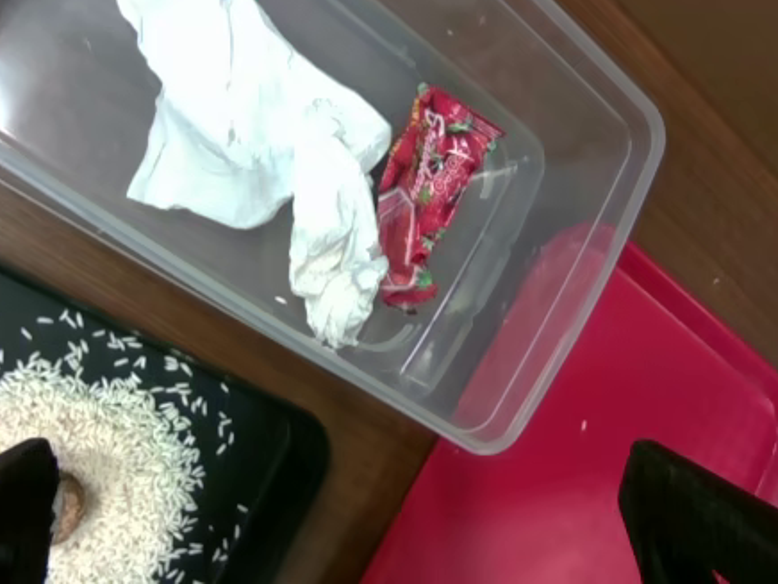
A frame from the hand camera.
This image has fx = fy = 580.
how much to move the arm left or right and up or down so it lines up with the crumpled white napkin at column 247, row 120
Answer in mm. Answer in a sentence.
In its own frame, the gripper should go toward the crumpled white napkin at column 247, row 120 by 47 mm to the left and 11 mm up.
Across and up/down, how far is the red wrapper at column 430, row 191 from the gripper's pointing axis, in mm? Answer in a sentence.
The sideways and vertical offset from the gripper's axis to the red wrapper at column 430, row 191 is 48 mm to the right and 34 mm down.
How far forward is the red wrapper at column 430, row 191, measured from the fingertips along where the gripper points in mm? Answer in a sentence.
The remaining forward travel before the fingers are even with the red wrapper at column 430, row 191 is 239 mm.
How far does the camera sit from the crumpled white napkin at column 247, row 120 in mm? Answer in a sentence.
From the lens, the crumpled white napkin at column 247, row 120 is about 281 mm away.
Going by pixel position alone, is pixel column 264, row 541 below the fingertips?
Yes.
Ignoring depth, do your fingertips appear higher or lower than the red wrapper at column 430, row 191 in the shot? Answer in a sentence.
The fingertips are lower in the shot.
